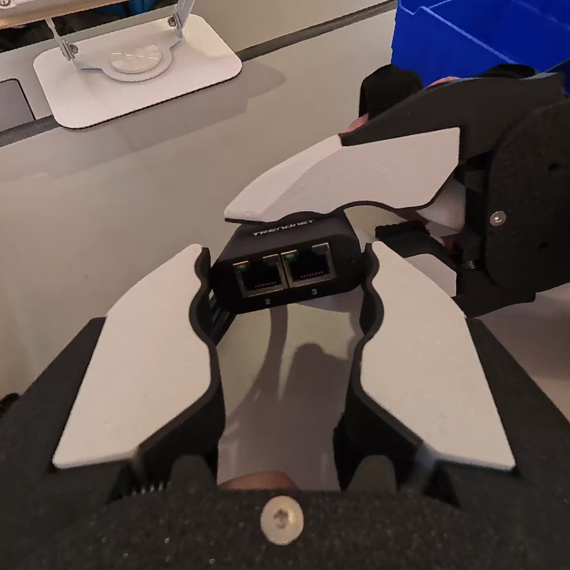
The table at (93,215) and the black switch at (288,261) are 11.2 inches apart.
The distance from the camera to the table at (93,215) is 13.0 inches.
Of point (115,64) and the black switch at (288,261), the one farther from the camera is point (115,64).
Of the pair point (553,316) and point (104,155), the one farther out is point (104,155).
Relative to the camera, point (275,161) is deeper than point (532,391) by 11.5 inches.
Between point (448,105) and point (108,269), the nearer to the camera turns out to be point (448,105).
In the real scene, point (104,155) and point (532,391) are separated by 16.1 inches, point to point.
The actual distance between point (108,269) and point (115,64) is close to 11.0 inches.
